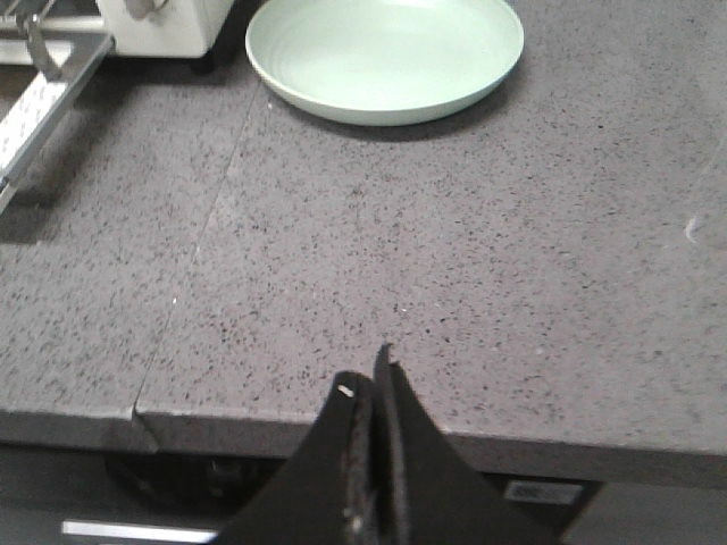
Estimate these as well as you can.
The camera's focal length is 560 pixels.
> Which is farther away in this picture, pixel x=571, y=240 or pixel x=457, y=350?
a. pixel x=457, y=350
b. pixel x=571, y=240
b
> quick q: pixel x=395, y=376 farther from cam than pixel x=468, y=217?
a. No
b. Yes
a
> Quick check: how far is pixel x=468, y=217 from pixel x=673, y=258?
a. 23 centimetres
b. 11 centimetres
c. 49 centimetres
b
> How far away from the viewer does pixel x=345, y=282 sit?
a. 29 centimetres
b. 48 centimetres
a
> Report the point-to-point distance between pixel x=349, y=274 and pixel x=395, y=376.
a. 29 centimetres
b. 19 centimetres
b
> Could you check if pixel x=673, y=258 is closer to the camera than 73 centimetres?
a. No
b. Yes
b
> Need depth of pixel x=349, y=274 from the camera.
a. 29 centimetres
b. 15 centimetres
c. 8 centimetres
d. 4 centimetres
a
